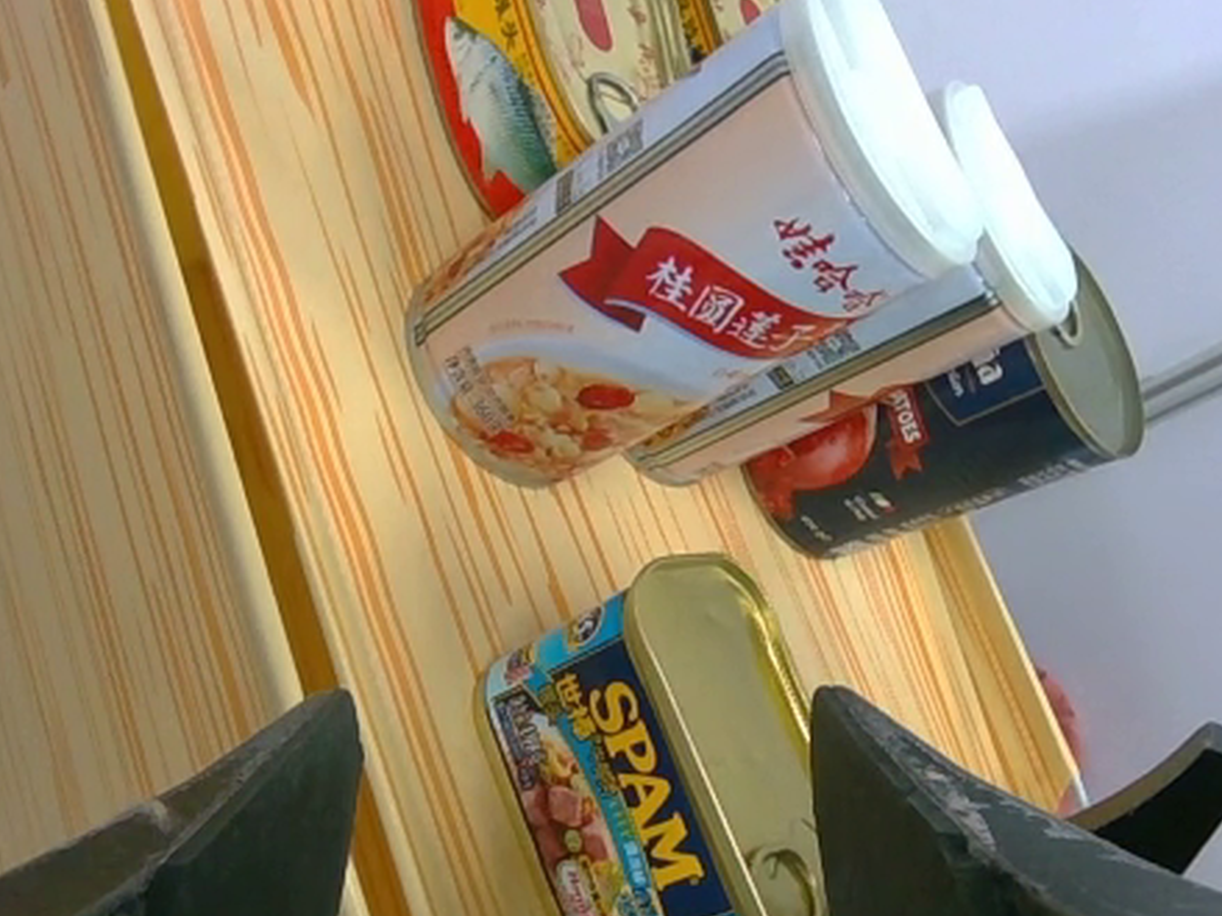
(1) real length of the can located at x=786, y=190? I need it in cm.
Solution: 12.7
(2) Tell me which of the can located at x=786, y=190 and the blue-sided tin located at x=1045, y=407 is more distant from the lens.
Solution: blue-sided tin
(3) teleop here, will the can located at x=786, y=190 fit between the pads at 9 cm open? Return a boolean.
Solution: true
